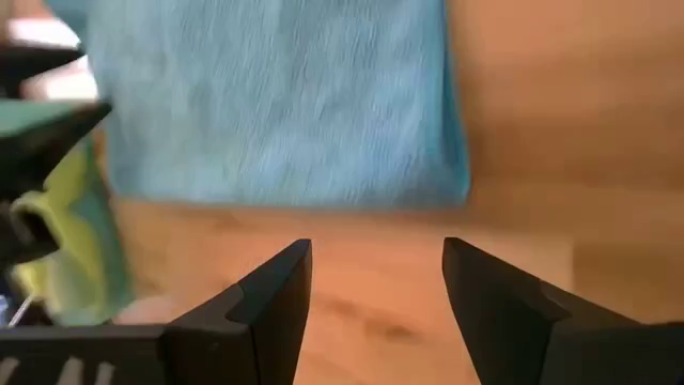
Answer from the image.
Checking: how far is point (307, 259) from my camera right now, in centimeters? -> 9.5 cm
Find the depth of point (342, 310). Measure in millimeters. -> 174 mm
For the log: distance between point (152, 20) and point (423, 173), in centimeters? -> 18.7 cm
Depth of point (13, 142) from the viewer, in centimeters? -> 22.6 cm
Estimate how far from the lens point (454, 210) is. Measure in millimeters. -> 120 mm
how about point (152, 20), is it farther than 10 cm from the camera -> yes
